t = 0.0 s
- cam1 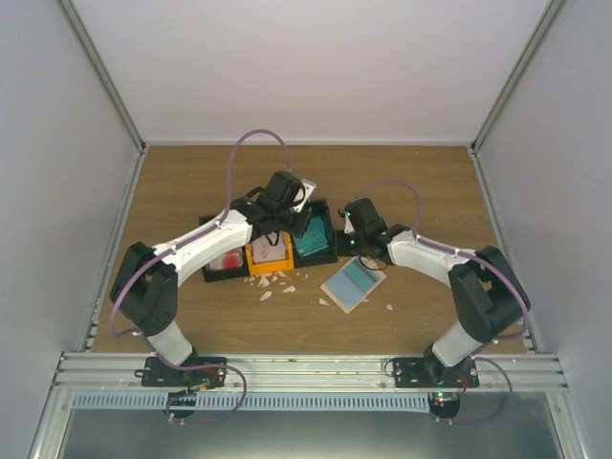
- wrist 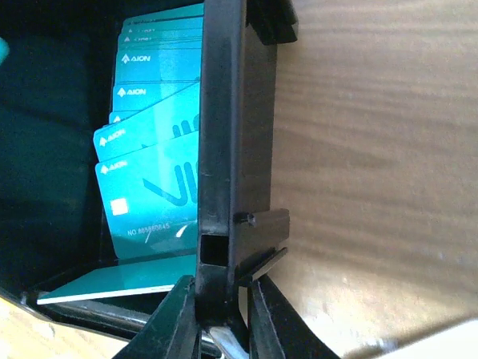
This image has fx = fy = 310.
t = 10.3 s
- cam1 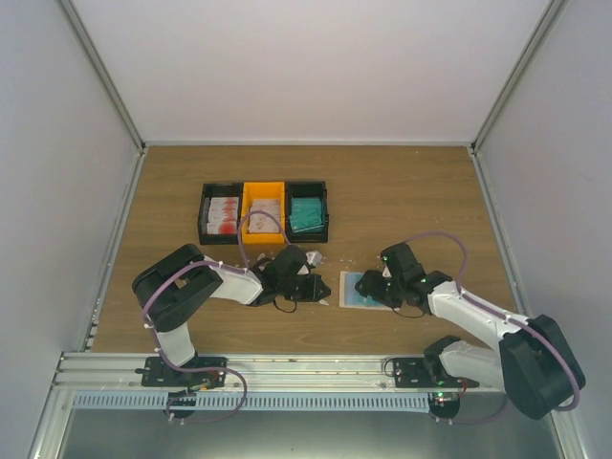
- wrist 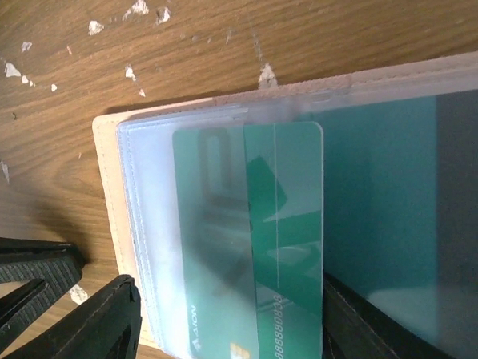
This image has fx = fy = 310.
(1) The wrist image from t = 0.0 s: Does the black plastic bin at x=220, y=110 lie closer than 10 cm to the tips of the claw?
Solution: yes
